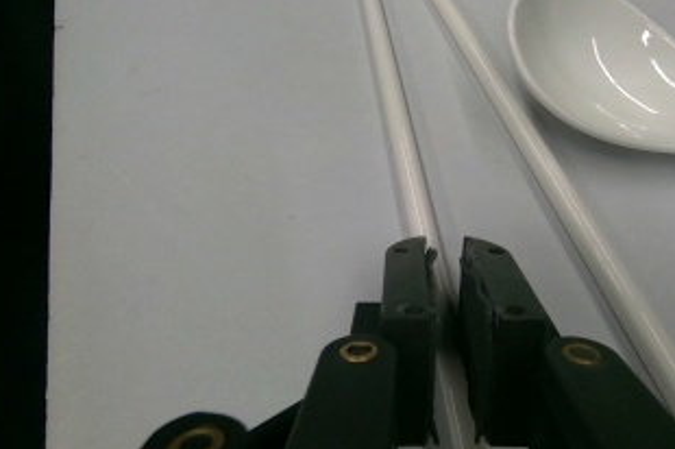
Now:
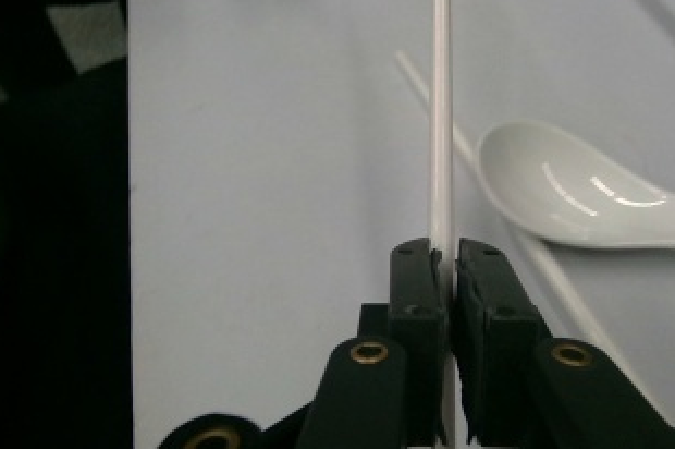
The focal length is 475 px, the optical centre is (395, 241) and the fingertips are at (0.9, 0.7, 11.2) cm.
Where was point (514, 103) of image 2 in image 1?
out of view
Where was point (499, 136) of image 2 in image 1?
out of view
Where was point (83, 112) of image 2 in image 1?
out of view
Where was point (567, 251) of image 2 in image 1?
[611, 149]
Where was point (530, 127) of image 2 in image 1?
out of view
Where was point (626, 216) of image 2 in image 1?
out of view
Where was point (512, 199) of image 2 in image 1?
[551, 81]
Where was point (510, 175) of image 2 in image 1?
[550, 51]
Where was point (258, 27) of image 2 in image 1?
out of view
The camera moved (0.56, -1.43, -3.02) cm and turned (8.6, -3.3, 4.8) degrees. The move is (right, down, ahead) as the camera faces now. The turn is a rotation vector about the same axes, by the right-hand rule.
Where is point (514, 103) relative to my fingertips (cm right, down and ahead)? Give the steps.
Same point in image 1: out of view, so can't triangulate
Depth ≈ 18.7 cm
Right of the camera = (x − centre x) × depth / focal length = (514 − 395) × 18.7 / 475 = 4.7 cm
Down from the camera = (y − centre y) × depth / focal length = (103 − 241) × 18.7 / 475 = -5.4 cm
Offset = (right, down, depth) − fingertips = (4.7, -5.4, 18.7) − (0.9, 0.7, 11.2) = (3.8, -6.1, 7.5) cm
Would the fingertips close on that exact spot? no
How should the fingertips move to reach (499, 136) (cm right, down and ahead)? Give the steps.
Same point in image 1: out of view, so can't triangulate
Depth ≈ 16.4 cm
Right of the camera = (x − centre x) × depth / focal length = (499 − 395) × 16.4 / 475 = 3.6 cm
Down from the camera = (y − centre y) × depth / focal length = (136 − 241) × 16.4 / 475 = -3.6 cm
Offset = (right, down, depth) − fingertips = (3.6, -3.6, 16.4) − (0.9, 0.7, 11.2) = (2.7, -4.3, 5.2) cm
Would the fingertips close on that exact spot? no
